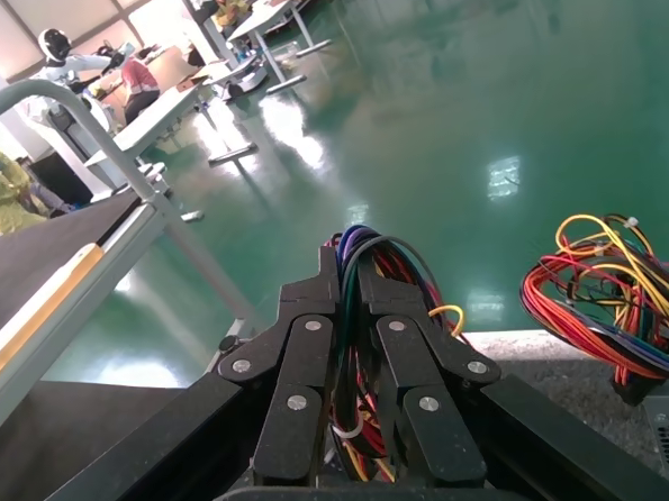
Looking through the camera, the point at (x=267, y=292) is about 8.6 feet away.
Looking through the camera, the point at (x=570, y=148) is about 7.6 feet away.
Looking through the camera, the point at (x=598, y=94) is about 8.2 feet away.
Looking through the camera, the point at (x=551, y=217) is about 6.8 feet away.
